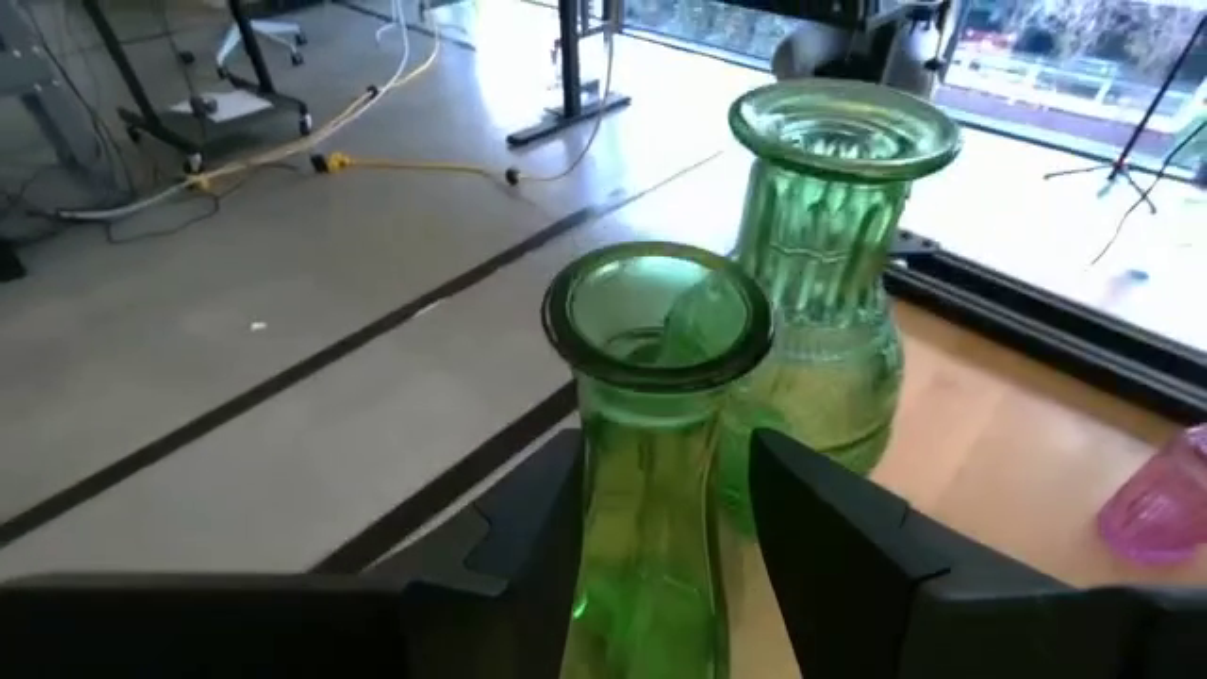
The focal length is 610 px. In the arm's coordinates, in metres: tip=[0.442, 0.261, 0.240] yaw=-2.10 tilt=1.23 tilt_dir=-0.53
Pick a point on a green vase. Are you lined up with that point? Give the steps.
Green vase: pixel (655, 308)
Going straight down, the gripper lands at: (665, 452)
Offset right in the picture ≈ -0.002 m
Offset up in the picture ≈ 0.010 m
Picture right, in the arm's axes = (cos(yaw), sin(yaw)) = (cos(-2.10), sin(-2.10)) = (-0.505, -0.863)
Picture up, in the arm's axes = (-sin(yaw), cos(yaw)) = (0.863, -0.505)
Move = offset right × picture right + offset up × picture up = -0.002 × (-0.505, -0.863) + 0.010 × (0.863, -0.505) = (0.010, -0.003) m
Goal = tip + move = (0.442, 0.261) + (0.010, -0.003) = (0.452, 0.258) m
Length of the move = √(0.010² + (-0.003)²) = 0.010 m
Lined up (within 0.02 m)? 0.010 < 0.02, so yes
